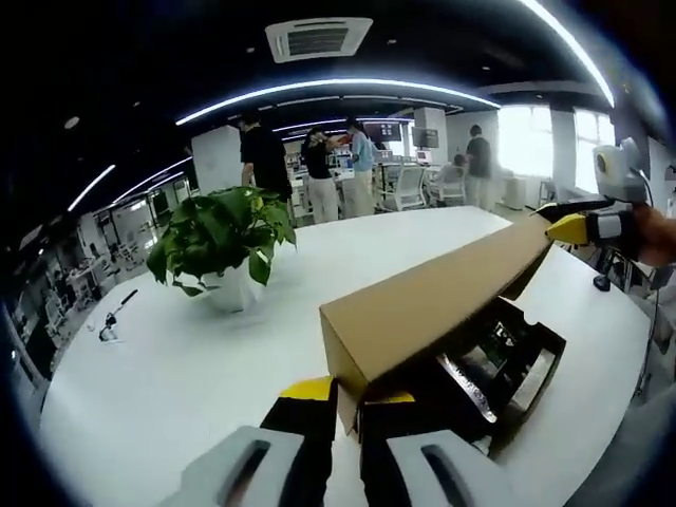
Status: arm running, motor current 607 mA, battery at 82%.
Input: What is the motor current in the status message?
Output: The motor current is 607 mA.
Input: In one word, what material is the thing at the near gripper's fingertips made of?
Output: Cardboard
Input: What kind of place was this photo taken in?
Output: It was taken in an open-plan office with people standing in the background.
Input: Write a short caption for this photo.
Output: A robot gripper works at a white table while people gather in the room behind.
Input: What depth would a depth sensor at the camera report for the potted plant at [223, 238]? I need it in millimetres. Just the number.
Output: 341
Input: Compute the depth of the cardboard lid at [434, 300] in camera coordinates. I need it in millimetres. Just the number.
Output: 96
